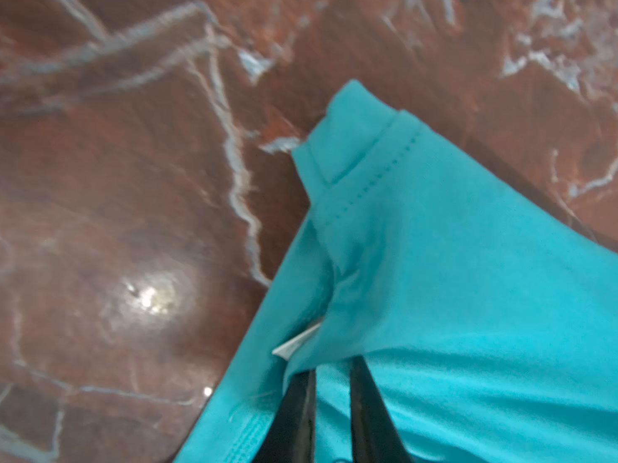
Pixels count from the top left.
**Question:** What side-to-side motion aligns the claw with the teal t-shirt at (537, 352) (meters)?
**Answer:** It's 0.082 meters to the right.

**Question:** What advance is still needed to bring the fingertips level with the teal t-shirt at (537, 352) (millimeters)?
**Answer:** I'd say 13 millimeters.

